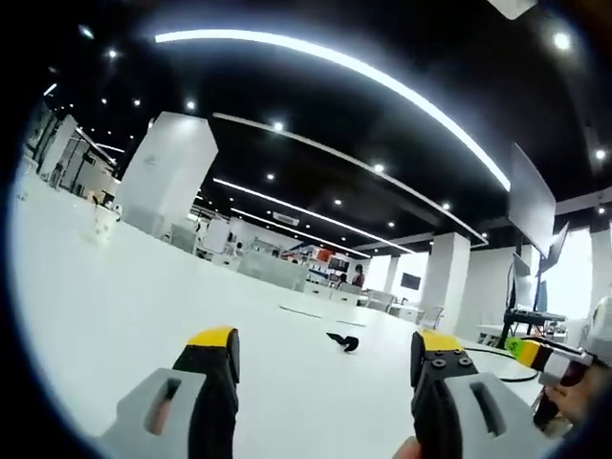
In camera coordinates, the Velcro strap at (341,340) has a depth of 36.5 centimetres.
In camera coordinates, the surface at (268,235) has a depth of 544.1 centimetres.
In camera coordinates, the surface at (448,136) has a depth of 209.8 centimetres.
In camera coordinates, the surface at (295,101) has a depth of 240.2 centimetres.
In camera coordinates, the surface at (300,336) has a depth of 34.8 centimetres.
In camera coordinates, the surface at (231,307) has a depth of 38.2 centimetres.
